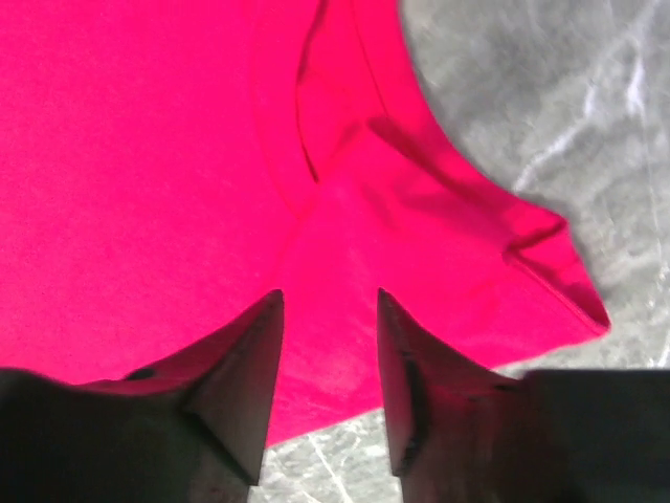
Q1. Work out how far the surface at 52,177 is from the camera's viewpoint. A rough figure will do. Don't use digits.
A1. two hundred nineteen millimetres

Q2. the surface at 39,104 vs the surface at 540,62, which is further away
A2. the surface at 39,104

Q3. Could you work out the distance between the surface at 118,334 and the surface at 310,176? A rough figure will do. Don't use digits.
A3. one hundred ninety-one millimetres

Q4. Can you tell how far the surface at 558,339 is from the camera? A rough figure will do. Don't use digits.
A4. two hundred twenty-one millimetres

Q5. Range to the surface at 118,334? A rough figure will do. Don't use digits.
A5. two hundred eighty-four millimetres

